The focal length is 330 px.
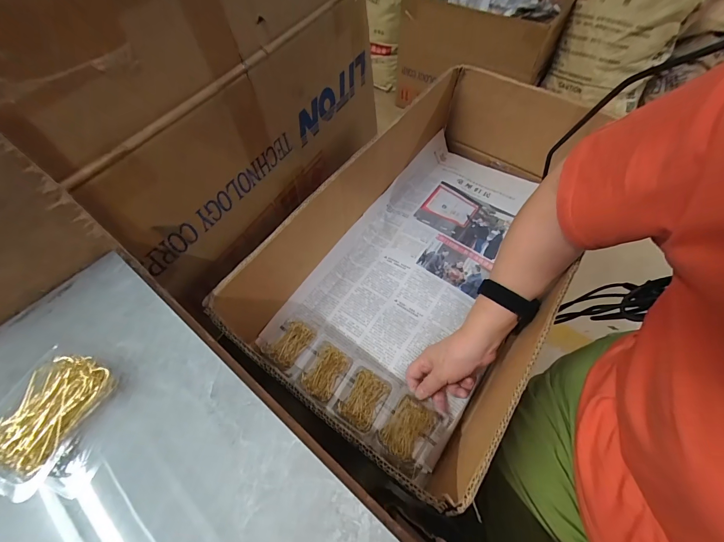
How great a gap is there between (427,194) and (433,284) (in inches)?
8.35

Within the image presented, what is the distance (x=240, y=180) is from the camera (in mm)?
468

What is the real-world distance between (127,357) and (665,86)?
1.946 m

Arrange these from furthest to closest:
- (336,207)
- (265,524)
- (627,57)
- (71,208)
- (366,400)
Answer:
(627,57) > (336,207) > (366,400) > (71,208) > (265,524)

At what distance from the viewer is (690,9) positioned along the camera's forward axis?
1.116 meters

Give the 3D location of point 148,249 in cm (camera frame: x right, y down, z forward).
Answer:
(-25.5, -2.6, 38.9)

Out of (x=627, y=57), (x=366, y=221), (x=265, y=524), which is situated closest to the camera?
(x=265, y=524)

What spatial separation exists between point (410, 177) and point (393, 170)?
0.059 meters

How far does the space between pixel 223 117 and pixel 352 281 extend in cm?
31.2

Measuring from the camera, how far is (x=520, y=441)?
376 mm

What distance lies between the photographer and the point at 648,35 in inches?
46.23

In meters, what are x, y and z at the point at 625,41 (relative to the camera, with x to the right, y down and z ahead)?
(0.961, -0.838, 1.189)

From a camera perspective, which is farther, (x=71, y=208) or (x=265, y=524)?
(x=71, y=208)

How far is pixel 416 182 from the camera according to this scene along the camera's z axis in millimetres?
673

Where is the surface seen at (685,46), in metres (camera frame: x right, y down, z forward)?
(1.206, -0.837, 1.214)

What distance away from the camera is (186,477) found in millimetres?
217

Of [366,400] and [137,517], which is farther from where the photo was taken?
[366,400]

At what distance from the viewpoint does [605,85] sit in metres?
1.298

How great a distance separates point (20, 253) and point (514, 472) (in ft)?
1.707

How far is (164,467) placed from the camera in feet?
0.722

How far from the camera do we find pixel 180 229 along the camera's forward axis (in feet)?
1.365

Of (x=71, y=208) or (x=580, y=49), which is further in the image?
(x=580, y=49)

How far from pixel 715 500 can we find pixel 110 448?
0.365m
